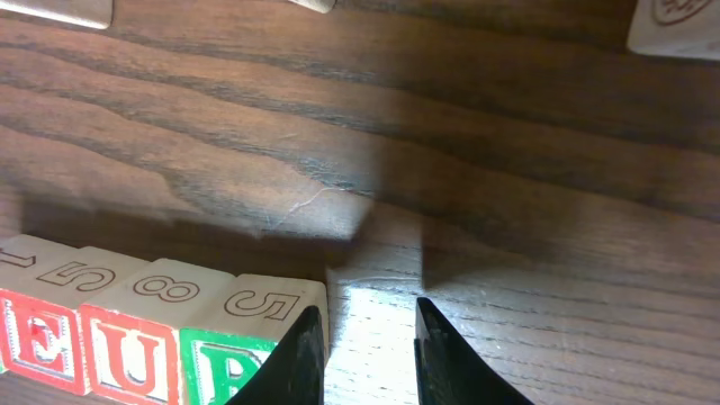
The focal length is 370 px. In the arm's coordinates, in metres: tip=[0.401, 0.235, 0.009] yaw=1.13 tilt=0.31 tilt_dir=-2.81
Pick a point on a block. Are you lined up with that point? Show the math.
Block: at (231, 336)
Going straight down, the gripper lands at: (368, 304)
Offset right in the image ≈ -0.029 m
Offset up in the image ≈ 0.003 m
Image right, in the arm's axes = (cos(yaw), sin(yaw)) = (cos(1.13), sin(1.13)) = (0.427, 0.904)
Image up, in the arm's axes = (-sin(yaw), cos(yaw)) = (-0.904, 0.427)
Move = offset right × image right + offset up × image up = -0.029 × (0.427, 0.904) + 0.003 × (-0.904, 0.427) = (-0.015, -0.025) m
New position = tip + move = (0.401, 0.235) + (-0.015, -0.025) = (0.386, 0.210) m
Distance to move = √((-0.015)² + (-0.025)²) = 0.029 m
Lined up (within 0.02 m)? 0.029 ≥ 0.02, so no
